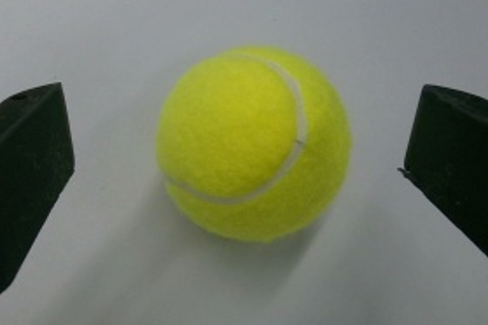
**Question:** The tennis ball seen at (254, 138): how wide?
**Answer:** 5.9 cm.

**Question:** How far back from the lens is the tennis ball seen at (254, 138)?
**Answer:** 10.2 cm.

